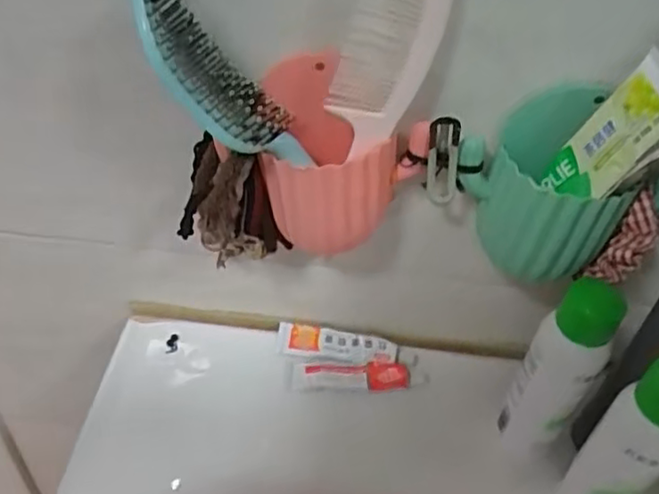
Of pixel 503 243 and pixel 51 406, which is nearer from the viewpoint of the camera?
pixel 503 243

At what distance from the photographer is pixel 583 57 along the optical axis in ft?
1.303

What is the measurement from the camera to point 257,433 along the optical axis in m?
0.510

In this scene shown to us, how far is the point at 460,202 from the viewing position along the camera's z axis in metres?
0.461

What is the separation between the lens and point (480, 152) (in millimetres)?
416

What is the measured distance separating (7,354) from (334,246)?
0.407 m

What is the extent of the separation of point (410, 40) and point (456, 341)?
28.7cm

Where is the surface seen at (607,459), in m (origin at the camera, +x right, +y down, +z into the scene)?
(0.174, 0.133, 0.425)

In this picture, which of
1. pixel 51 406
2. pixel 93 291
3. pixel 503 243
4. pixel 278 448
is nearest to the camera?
pixel 503 243

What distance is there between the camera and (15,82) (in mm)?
422

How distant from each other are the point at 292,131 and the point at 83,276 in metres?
0.265

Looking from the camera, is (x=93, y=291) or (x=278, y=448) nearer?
(x=278, y=448)

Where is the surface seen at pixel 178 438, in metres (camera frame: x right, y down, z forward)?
(-0.112, 0.142, 0.493)

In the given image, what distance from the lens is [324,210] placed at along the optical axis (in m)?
0.424

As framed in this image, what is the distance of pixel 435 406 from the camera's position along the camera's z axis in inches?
20.72

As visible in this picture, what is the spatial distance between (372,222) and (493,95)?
10.8 centimetres

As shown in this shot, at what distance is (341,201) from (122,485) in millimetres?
250

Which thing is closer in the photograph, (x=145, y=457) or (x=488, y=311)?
(x=145, y=457)

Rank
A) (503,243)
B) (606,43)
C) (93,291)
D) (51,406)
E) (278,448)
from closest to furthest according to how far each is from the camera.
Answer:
(606,43) → (503,243) → (278,448) → (93,291) → (51,406)

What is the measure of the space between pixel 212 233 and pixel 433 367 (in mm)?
215

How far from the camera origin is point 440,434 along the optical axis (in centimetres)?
51.4

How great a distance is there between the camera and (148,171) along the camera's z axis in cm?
50.0

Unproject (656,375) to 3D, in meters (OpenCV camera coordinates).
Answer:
(0.181, 0.071, 0.376)
